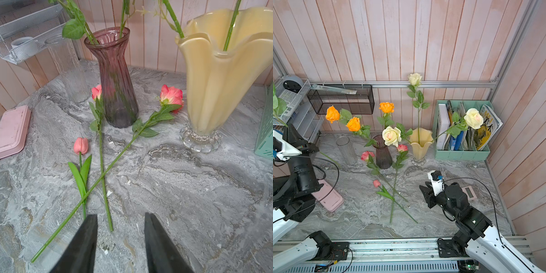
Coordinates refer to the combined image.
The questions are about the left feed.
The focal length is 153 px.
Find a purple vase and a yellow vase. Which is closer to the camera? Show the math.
Purple vase: at (115, 77), depth ≈ 35.7 cm
Yellow vase: at (220, 77), depth ≈ 21.4 cm
Compare the depths: 21.4 < 35.7
Answer: yellow vase
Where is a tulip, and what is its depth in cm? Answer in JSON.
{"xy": [81, 145], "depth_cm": 39.3}
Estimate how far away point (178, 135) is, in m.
0.40
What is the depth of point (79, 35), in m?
0.32
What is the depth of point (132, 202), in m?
0.31
